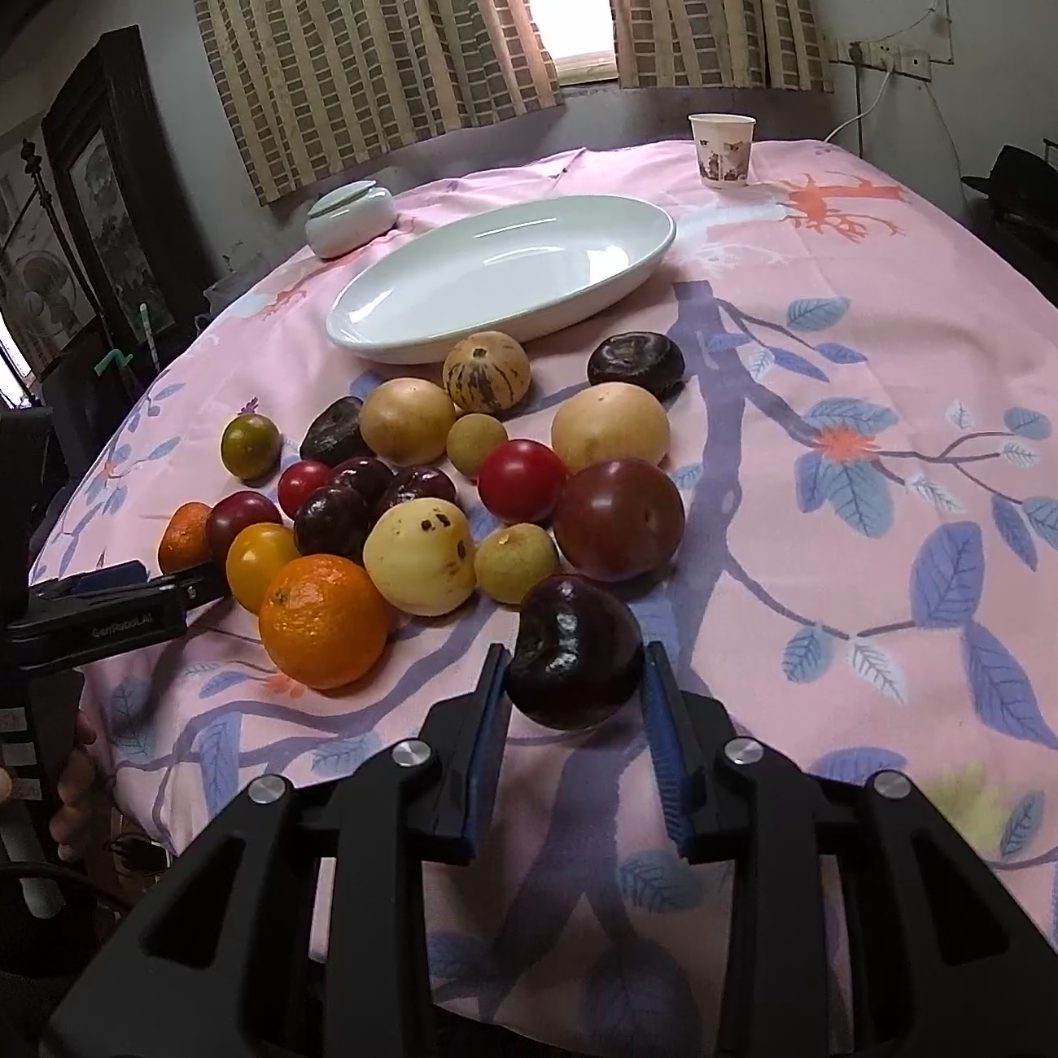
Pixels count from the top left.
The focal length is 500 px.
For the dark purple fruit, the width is 3.0 cm.
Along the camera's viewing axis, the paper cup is 39.6 cm out.
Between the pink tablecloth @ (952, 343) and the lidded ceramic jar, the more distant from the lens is the lidded ceramic jar.
